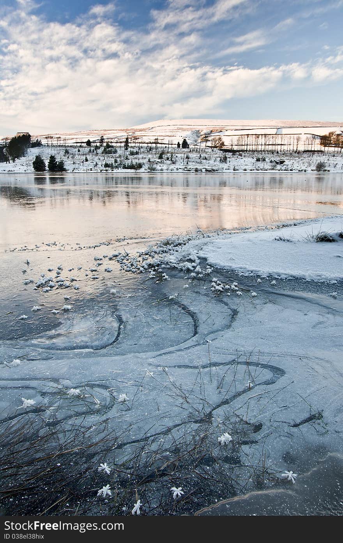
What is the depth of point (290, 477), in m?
1.882
